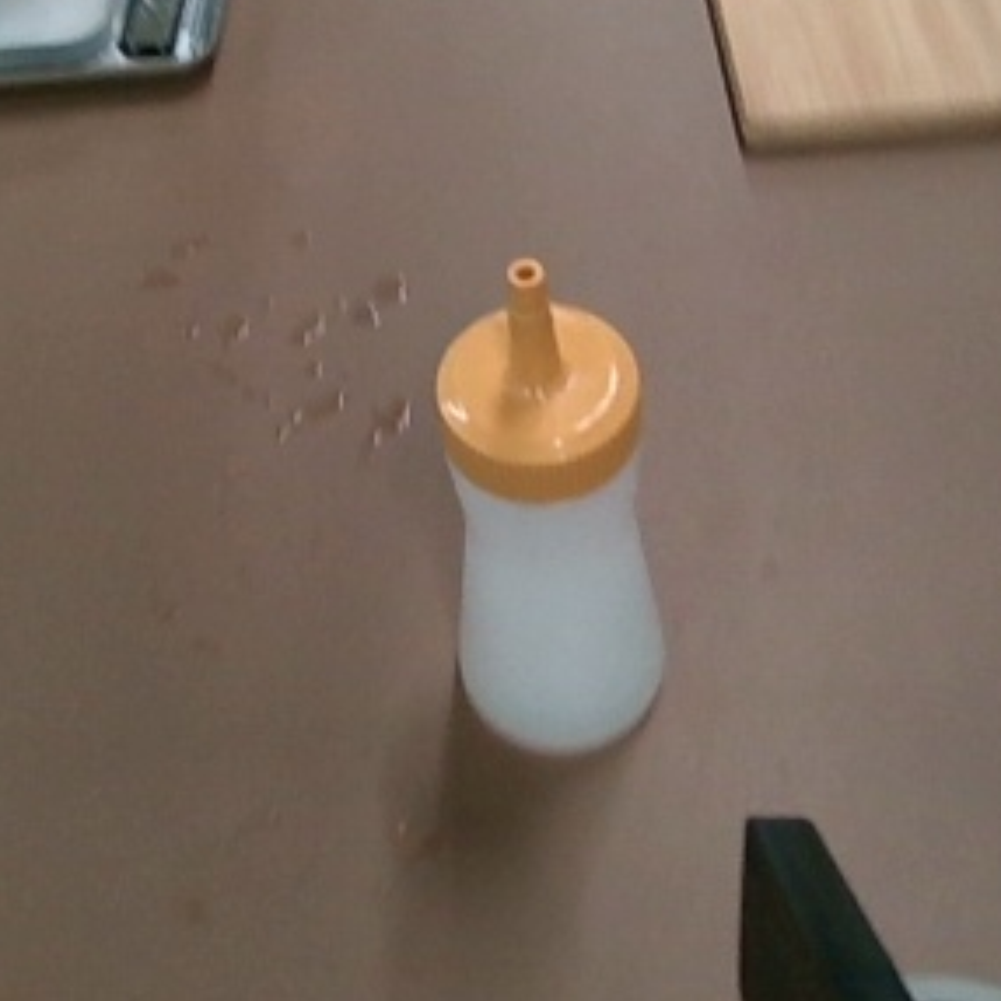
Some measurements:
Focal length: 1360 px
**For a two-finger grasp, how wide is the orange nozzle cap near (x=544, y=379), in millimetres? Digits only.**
56

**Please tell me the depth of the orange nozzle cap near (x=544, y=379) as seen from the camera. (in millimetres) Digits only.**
344

